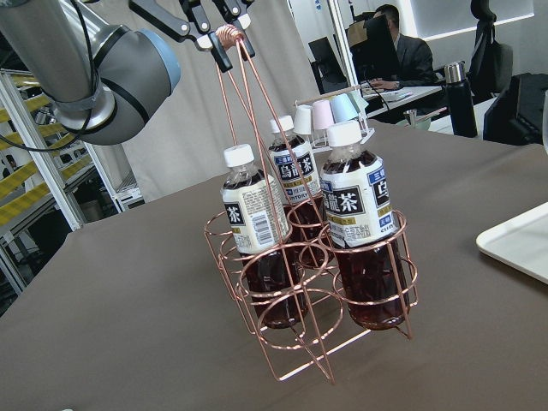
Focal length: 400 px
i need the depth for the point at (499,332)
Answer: 41 cm
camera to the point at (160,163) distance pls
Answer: 203 cm
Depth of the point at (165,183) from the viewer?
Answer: 205 cm
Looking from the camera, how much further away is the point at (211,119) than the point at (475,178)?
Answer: 127 cm
